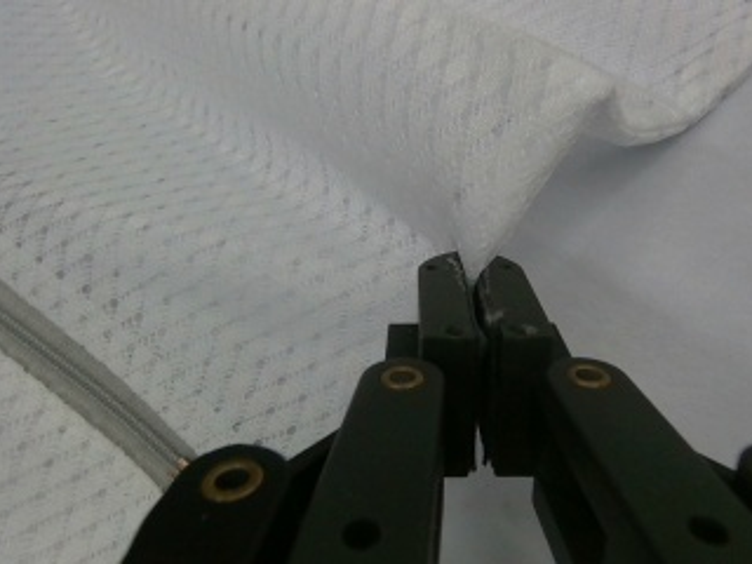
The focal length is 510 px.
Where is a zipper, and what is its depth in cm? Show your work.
Location: (45, 353)
Edges: (38, 377), (70, 339)
Span in the image = √((70 − 38)² + (377 − 339)²) = 50 px
Actual span ≈ 1.3 cm
Depth = focal length × actual span / span in the image = 510 × 1.3 / 50 = 13.3 cm
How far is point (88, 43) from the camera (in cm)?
20.7
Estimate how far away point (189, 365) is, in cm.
12.6
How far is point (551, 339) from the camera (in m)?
0.076
